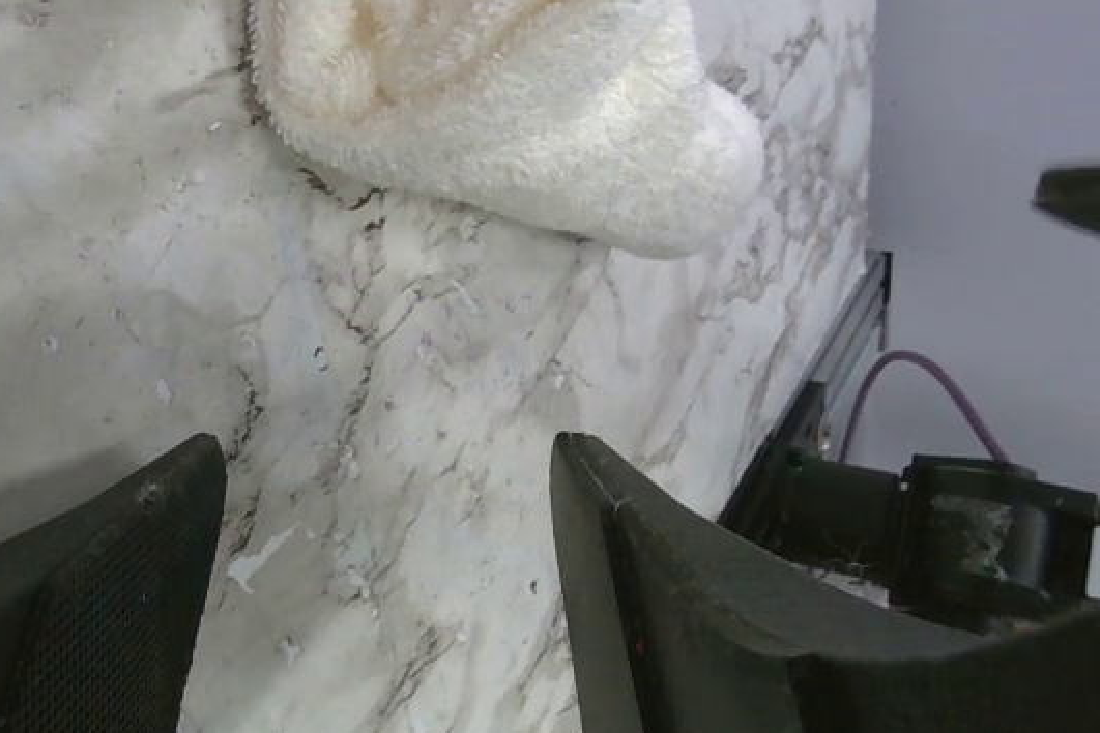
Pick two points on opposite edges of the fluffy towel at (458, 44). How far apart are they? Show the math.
Actual size ≈ 8.5 cm
Edges: (251, 44), (695, 44)
Apparent size = 695 − 251 = 444 px
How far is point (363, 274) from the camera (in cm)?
19.7
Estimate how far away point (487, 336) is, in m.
0.244
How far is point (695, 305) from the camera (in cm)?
38.0
